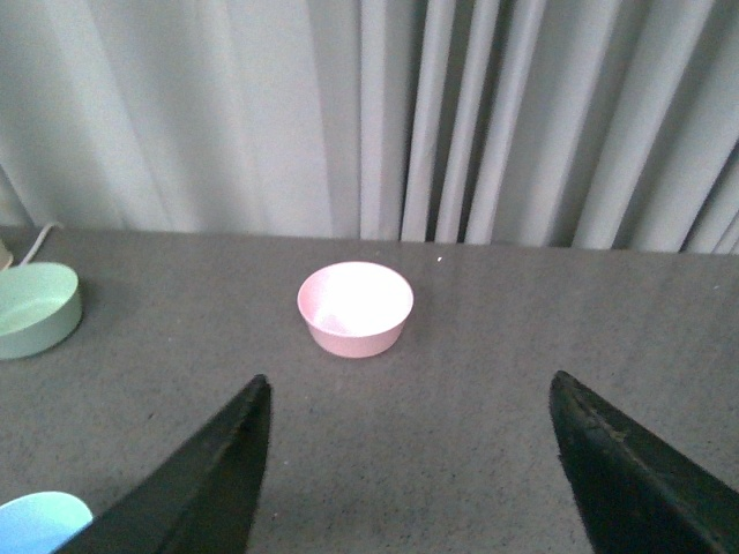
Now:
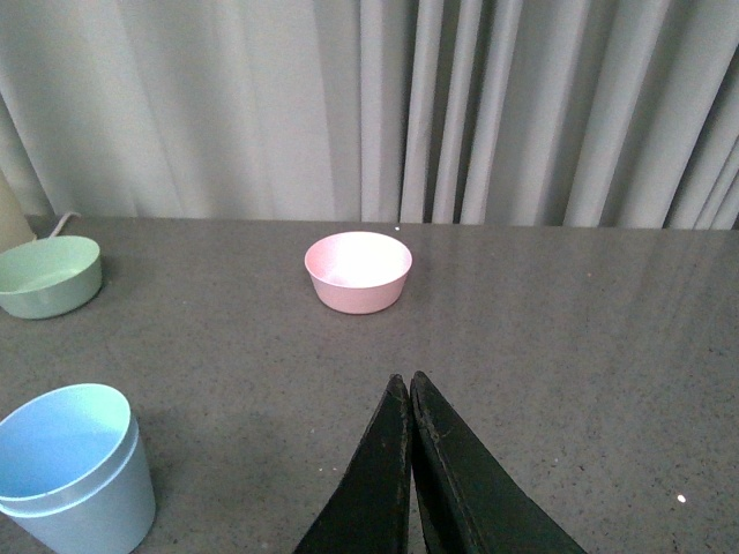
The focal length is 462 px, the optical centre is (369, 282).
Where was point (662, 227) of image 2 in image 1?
[679, 251]
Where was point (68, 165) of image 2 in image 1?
[47, 174]
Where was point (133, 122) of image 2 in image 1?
[114, 132]
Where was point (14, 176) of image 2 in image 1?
out of view
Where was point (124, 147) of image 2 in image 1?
[105, 157]
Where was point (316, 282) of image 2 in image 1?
[309, 325]
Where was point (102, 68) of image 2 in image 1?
[77, 74]
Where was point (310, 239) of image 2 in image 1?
[305, 261]
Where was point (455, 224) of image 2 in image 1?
[460, 244]
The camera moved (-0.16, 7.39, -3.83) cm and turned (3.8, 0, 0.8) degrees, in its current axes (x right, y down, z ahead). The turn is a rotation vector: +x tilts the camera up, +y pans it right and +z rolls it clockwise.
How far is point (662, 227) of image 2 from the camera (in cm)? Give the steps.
Same point in image 1: (679, 251)
Lens distortion: small
Corrected for the turn = (679, 251) rotated by (-3.8, 0, -0.8) degrees = (678, 277)
Parallax in y = 277 - 227 = 50 px
Pixels from centre = 277 - 282 = -5 px
Depth = (focal length * move down - pixels from centre * move ahead) / parallax = (462 * 7.39 - (-5) * (-3.83)) / 50 = (3414.18 - 19.15) / 50 = 3395.03 / 50 = 67.9 cm
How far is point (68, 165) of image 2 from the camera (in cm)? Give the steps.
Same point in image 1: (47, 174)
Lens distortion: small
Corrected for the turn = (47, 174) rotated by (-3.8, 0, -0.8) degrees = (50, 210)
Parallax in y = 210 - 165 = 45 px
Pixels from centre = 210 - 282 = -72 px
Depth = (focal length * move down - pixels from centre * move ahead) / parallax = (462 * 7.39 - (-72) * (-3.83)) / 45 = (3414.18 - 275.76) / 45 = 3138.42 / 45 = 69.7 cm
